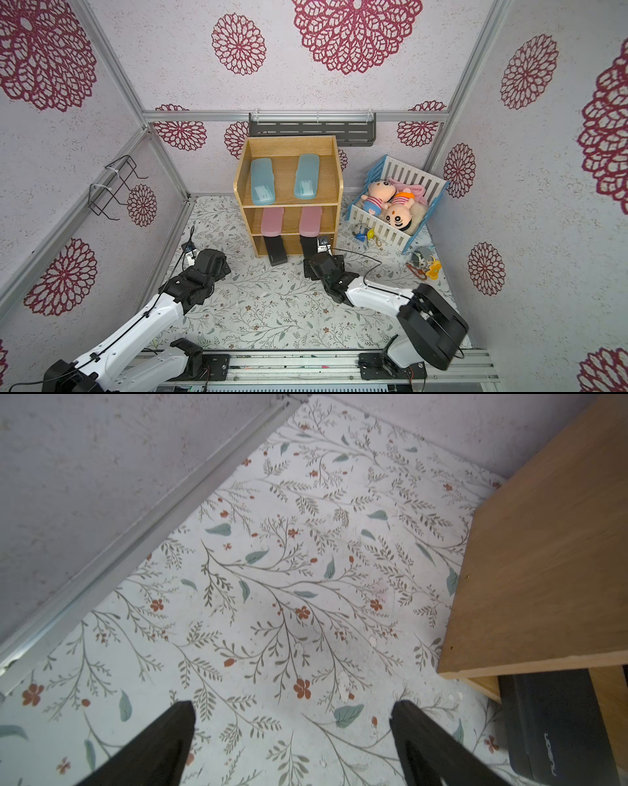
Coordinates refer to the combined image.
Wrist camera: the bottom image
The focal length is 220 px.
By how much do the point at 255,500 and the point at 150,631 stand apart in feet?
0.653

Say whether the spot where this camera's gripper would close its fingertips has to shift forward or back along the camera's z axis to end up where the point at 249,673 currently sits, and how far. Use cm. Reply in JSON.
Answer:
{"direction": "forward", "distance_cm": 12.6}

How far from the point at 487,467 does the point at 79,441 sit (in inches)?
23.18

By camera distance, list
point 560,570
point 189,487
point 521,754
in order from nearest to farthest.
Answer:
point 560,570
point 521,754
point 189,487

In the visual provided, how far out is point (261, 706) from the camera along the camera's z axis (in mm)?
211

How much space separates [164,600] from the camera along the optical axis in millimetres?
242

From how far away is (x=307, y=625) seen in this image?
0.805 feet

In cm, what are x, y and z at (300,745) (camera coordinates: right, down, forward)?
(0.1, 13.5, 20.1)

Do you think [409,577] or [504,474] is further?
[504,474]

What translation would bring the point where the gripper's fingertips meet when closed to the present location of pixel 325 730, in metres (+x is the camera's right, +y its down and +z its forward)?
(0.025, 0.076, 0.112)

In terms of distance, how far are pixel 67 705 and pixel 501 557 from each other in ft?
1.452

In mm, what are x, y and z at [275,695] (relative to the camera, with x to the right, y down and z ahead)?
(-23, 98, 215)

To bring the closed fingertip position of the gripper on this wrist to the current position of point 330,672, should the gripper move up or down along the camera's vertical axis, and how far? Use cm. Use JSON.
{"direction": "down", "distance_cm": 3.2}

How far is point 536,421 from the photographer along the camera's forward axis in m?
0.336

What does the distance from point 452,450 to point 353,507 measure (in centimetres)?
26.4

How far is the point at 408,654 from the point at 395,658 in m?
0.015

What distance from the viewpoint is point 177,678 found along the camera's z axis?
21.4 cm

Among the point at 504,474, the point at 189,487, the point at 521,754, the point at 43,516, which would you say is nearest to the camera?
the point at 521,754

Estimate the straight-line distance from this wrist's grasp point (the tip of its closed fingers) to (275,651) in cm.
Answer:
13.9

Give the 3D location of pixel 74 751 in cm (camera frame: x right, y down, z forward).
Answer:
(-18.9, 13.0, 18.5)

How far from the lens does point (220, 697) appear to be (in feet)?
0.692

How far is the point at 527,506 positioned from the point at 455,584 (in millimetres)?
101

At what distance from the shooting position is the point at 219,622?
0.238 metres

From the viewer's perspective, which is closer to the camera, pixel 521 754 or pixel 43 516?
pixel 521 754

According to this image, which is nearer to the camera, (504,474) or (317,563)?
(317,563)

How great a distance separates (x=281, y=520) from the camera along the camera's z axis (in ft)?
0.980

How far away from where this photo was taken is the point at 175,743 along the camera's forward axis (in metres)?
0.079
